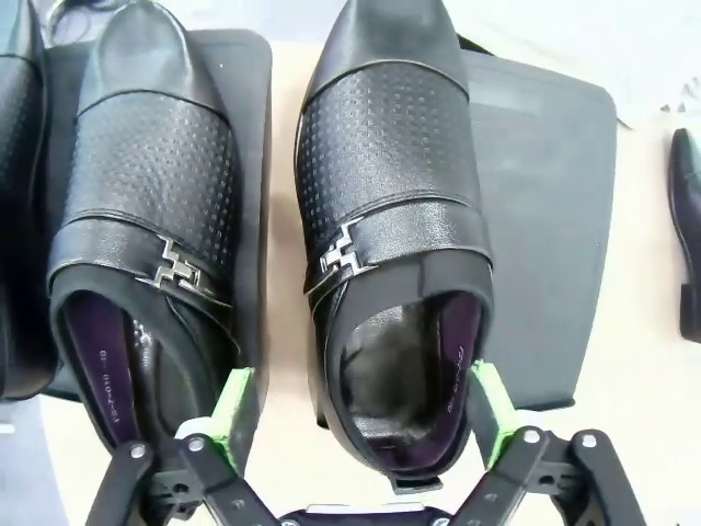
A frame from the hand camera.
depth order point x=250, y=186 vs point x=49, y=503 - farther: point x=49, y=503
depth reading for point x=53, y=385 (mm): 227
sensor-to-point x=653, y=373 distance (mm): 360
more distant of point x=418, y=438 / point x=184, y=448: point x=418, y=438
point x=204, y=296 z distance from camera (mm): 161
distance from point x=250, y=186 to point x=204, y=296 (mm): 81
